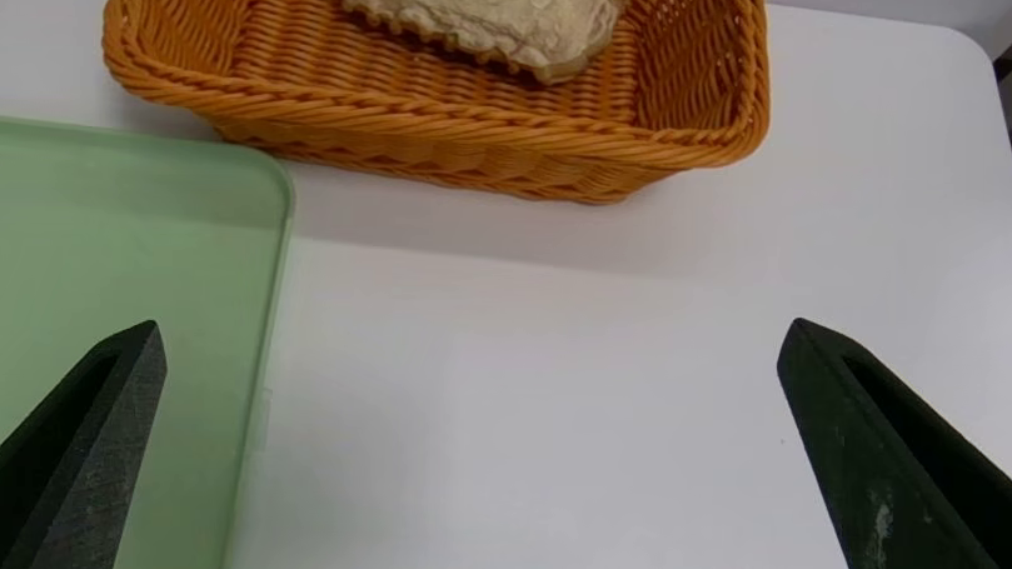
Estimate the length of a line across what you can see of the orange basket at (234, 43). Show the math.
True span ≈ 29.1 cm
Edges: (108, 64), (766, 64)
Apparent span = 766 − 108 = 658 px
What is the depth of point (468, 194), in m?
0.433
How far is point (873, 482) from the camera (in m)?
0.094
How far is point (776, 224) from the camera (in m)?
0.438
